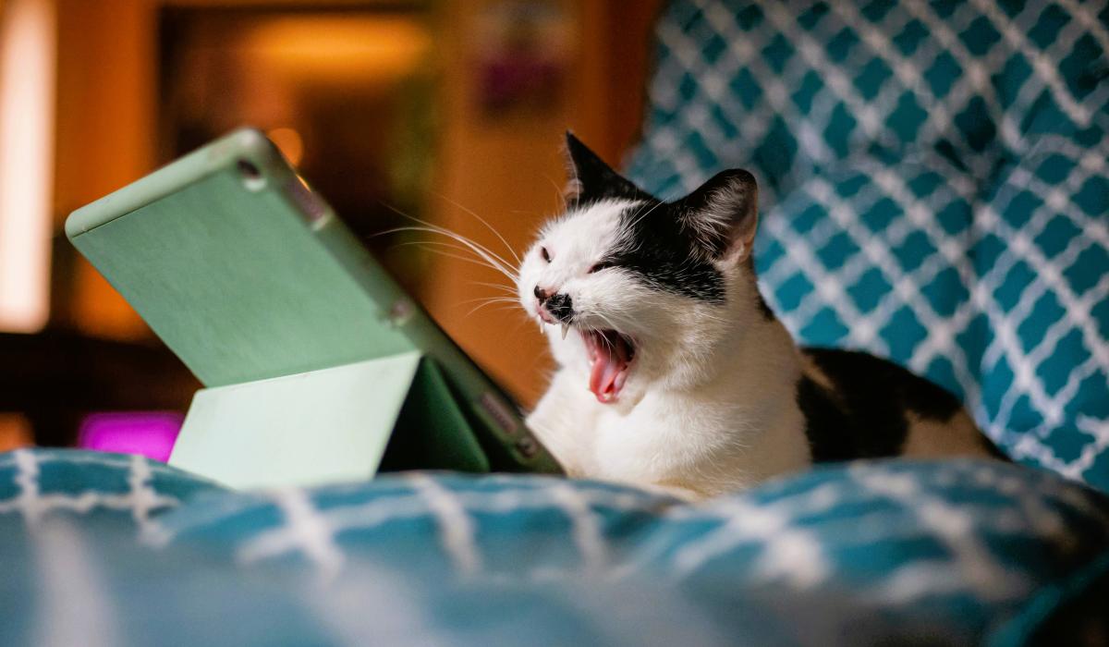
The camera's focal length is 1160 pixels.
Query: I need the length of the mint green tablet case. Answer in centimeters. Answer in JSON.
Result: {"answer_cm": 24.0}
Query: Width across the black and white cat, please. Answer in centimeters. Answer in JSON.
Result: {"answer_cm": 18.5}
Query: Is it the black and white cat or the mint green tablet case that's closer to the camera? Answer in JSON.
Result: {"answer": "mint green tablet case"}
